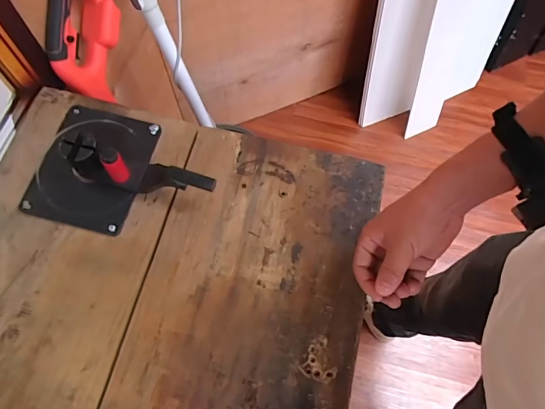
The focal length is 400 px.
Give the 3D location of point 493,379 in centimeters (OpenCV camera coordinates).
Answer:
(26.3, 20.9, 47.6)

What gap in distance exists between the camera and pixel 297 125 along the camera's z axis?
1.550 m

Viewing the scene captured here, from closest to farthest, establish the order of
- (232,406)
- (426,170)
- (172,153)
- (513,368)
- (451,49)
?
(513,368) < (232,406) < (172,153) < (426,170) < (451,49)

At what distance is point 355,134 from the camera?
5.061ft

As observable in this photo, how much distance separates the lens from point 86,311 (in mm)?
556

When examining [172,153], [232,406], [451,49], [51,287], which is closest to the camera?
[232,406]

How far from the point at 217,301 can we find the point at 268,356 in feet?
0.333

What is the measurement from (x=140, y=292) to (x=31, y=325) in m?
0.148

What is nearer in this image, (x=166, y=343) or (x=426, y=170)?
(x=166, y=343)

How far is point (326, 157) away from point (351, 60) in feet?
3.282

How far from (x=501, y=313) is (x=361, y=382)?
835 millimetres

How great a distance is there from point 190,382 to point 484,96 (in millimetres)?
1572

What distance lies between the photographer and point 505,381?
44.0 cm

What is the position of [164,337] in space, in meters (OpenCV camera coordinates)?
(-0.147, 0.180, 0.541)

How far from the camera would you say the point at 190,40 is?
1.107m

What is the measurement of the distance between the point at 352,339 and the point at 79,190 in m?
0.460

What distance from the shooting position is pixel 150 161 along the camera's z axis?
25.18 inches

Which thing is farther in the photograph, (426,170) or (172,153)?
(426,170)

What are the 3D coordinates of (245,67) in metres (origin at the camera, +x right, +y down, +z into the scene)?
(-0.086, -0.436, 1.274)

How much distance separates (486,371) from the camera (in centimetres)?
50.5

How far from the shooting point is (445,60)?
2034mm

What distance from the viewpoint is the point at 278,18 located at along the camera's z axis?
3.779 ft
